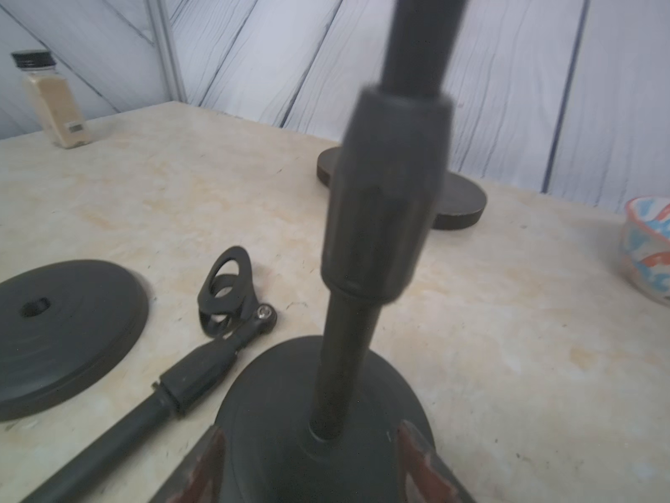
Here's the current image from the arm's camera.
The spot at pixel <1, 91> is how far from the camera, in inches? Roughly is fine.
That's 15 inches.
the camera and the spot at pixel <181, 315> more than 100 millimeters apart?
Yes.
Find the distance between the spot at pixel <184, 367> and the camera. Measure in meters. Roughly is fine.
It's 0.14 meters away.
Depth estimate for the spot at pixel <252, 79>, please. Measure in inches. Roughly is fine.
About 22 inches from the camera.
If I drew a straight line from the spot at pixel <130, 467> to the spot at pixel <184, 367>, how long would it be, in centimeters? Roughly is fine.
Close to 5 centimeters.
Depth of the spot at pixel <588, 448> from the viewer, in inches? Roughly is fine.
Close to 6 inches.
